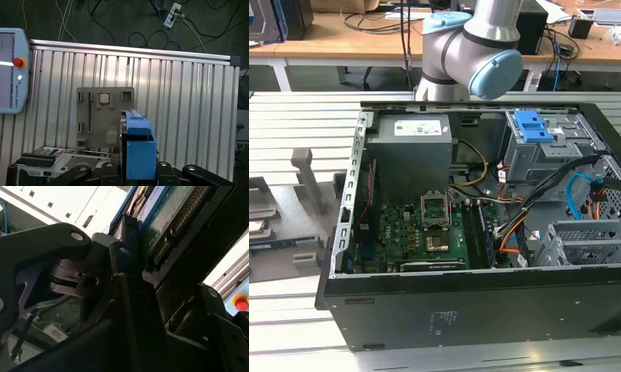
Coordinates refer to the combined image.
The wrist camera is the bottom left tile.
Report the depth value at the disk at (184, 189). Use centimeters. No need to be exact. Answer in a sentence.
In camera coordinates, the disk at (184, 189) has a depth of 12 cm.

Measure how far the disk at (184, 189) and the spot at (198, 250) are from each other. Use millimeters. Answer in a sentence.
The real-world distance between the disk at (184, 189) and the spot at (198, 250) is approximately 29 mm.

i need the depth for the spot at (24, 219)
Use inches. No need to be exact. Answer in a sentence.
Relative to the camera, the spot at (24, 219) sits at a depth of 59 in.

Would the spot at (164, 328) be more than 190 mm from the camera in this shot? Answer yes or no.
No

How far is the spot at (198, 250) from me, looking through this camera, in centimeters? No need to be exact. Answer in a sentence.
Relative to the camera, the spot at (198, 250) sits at a depth of 12 cm.

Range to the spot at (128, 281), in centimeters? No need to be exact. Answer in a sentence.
From the viewpoint of this photo, the spot at (128, 281) is 10 cm away.

